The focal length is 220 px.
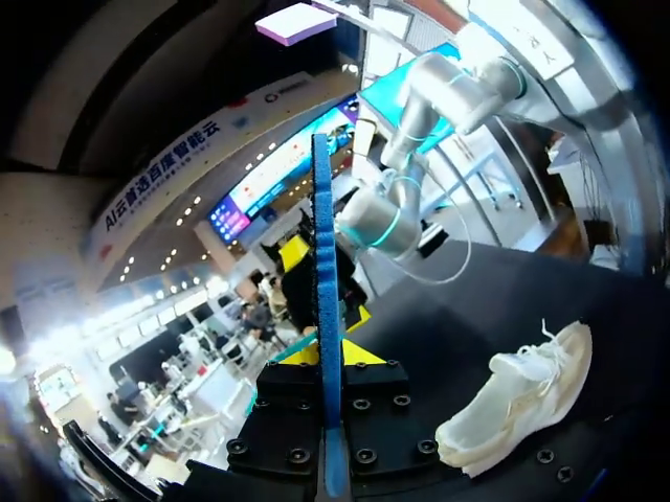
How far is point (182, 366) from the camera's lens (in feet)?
13.318

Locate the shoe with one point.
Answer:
(513, 402)

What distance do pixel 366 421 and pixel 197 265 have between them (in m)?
7.263

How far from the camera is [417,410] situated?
34.7 cm

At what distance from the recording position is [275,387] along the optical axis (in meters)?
0.070

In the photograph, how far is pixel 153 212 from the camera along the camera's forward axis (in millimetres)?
4693

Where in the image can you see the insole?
[321,303]

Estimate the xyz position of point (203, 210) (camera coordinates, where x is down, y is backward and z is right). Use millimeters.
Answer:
(-1379, -5811, -3928)

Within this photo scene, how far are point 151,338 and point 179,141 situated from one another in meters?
5.327

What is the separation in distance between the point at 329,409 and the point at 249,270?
6509 mm

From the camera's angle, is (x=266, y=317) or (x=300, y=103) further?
(x=300, y=103)

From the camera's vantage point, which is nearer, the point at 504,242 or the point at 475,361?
the point at 475,361

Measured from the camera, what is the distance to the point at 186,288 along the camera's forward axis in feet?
18.979

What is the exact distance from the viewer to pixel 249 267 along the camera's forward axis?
6121 millimetres

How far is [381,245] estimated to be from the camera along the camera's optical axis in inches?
18.06

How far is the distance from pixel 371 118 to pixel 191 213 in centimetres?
564.5

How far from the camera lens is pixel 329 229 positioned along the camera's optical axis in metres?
0.073

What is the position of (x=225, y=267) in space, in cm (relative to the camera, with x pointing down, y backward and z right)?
(33.2, -610.5, -322.6)

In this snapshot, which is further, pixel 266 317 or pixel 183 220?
pixel 183 220
